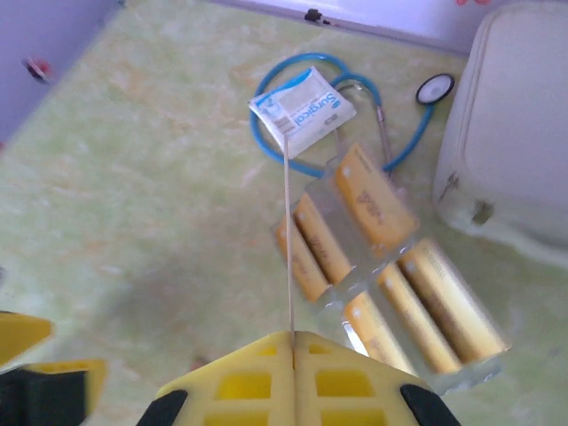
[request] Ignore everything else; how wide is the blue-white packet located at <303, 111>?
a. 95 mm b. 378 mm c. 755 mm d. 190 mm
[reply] a
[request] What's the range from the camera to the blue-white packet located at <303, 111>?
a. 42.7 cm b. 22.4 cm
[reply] a
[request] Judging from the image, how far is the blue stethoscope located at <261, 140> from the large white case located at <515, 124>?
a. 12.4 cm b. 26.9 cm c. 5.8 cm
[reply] b
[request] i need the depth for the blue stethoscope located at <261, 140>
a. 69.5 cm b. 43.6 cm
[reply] b
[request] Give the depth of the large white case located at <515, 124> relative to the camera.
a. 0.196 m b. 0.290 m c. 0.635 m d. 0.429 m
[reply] b
